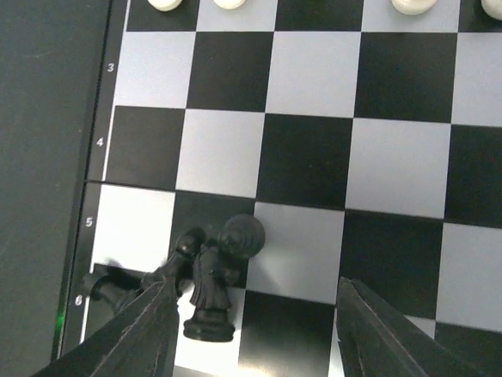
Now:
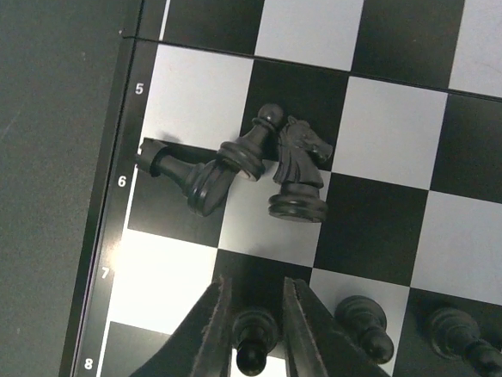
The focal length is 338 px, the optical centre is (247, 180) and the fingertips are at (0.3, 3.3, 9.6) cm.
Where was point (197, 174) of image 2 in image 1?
[125, 300]
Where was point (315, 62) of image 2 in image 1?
[226, 192]
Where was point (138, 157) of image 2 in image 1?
[81, 287]
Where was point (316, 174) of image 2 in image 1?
[223, 298]
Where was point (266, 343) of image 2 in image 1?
out of view
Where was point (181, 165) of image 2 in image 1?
[115, 292]
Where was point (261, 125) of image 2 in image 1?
[177, 255]
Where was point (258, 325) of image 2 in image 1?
out of view
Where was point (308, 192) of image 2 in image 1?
[214, 318]
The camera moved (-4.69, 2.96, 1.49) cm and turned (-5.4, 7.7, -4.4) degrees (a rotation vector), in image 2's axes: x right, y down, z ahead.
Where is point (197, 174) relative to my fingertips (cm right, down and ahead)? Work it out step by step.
Match in image 1: (125, 300)
Lens distortion: small
Corrected for the turn = (125, 300) rotated by (5.4, -7.7, 4.4) degrees = (67, 260)
Disparity in x = 67 - 197 = -130 px
Pixels from centre = 67 - 247 = -180 px
Depth = (focal length * move right - pixels from centre * move ahead) / disparity = (338 * (-4.69) - (-180) * 1.49) / (-130) = (-1585.22 - (-268.2)) / (-130) = -1317.02 / (-130) = 10.1 cm
Right of the camera = (x - centre x) * depth / focal length = (197 - 247) * 10.1 / 338 = -1.5 cm
Down from the camera = (y - centre y) * depth / focal length = (174 - 180) * 10.1 / 338 = -0.2 cm
Offset = (right, down, depth) - fingertips = (-1.5, -0.2, 10.1) - (0.3, 3.3, 9.6) = (-1.8, -3.5, 0.5) cm
Would closing now pinch that exact spot? no
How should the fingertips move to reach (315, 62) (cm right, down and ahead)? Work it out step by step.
Match in image 1: (226, 192)
Lens distortion: small
Corrected for the turn = (226, 192) rotated by (5.4, -7.7, 4.4) degrees = (180, 157)
Disparity in x = 180 - 315 = -135 px
Pixels from centre = 180 - 247 = -67 px
Depth = (focal length * move right - pixels from centre * move ahead) / disparity = (338 * (-4.69) - (-67) * 1.49) / (-135) = (-1585.22 - (-99.83)) / (-135) = -1485.39 / (-135) = 11.0 cm
Right of the camera = (x - centre x) * depth / focal length = (315 - 247) * 11.0 / 338 = 2.2 cm
Down from the camera = (y - centre y) * depth / focal length = (62 - 180) * 11.0 / 338 = -3.8 cm
Offset = (right, down, depth) - fingertips = (2.2, -3.8, 11.0) - (0.3, 3.3, 9.6) = (1.9, -7.1, 1.4) cm
Would closing now pinch that exact spot? no
